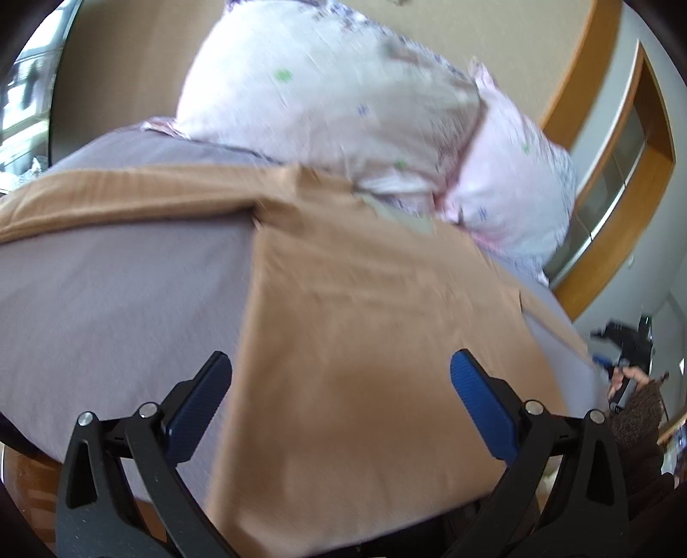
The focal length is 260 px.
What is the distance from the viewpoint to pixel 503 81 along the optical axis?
0.485 meters

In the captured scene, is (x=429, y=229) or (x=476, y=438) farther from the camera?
(x=429, y=229)

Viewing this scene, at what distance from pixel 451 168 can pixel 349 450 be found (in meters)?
0.530

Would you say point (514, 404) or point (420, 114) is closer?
point (514, 404)

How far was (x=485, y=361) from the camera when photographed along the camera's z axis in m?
0.232

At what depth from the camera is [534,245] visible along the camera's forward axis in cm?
55.2

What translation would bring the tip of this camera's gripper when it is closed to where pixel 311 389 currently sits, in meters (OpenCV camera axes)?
(-0.017, 0.027, 0.011)

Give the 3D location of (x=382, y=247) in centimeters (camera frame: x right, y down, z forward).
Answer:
(4.7, -3.8, 30.0)

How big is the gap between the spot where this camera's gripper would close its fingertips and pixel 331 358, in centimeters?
3.6

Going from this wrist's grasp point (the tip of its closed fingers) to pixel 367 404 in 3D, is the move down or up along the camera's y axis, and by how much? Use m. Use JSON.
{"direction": "down", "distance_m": 0.041}

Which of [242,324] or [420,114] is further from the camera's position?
[420,114]

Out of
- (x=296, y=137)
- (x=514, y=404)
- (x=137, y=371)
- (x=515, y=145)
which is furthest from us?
(x=515, y=145)

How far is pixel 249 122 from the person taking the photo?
33.2 centimetres

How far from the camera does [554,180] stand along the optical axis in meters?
0.469

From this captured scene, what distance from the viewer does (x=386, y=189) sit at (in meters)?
0.446

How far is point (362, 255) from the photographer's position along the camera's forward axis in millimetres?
269

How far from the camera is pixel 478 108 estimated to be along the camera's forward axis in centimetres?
41.9

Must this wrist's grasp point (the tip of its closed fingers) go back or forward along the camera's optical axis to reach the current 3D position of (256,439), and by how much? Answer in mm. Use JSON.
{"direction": "back", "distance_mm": 24}

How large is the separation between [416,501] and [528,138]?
688 millimetres

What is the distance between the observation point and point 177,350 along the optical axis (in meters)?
0.126

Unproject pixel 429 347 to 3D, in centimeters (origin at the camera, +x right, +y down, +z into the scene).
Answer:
(7.5, 5.7, 21.1)

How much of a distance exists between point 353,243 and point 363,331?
113 millimetres

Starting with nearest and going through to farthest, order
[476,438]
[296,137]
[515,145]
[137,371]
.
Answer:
[137,371], [476,438], [296,137], [515,145]

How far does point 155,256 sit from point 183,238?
3.1 cm

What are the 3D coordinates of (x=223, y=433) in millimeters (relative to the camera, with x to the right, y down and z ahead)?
(-57, 74, 104)

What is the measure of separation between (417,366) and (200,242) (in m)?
0.198

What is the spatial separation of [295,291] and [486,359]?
0.202 m
